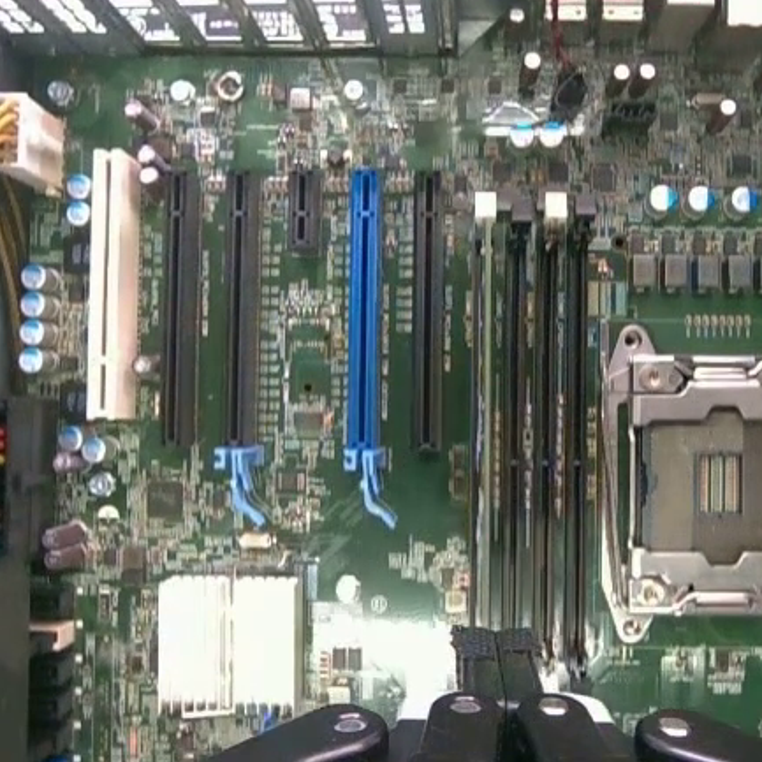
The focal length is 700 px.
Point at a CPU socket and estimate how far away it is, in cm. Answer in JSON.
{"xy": [725, 521], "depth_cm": 22.8}
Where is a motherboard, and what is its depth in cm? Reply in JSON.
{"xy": [579, 337], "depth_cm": 23.2}
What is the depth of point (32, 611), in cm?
22.8
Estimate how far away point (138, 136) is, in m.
0.237
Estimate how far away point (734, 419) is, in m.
0.229
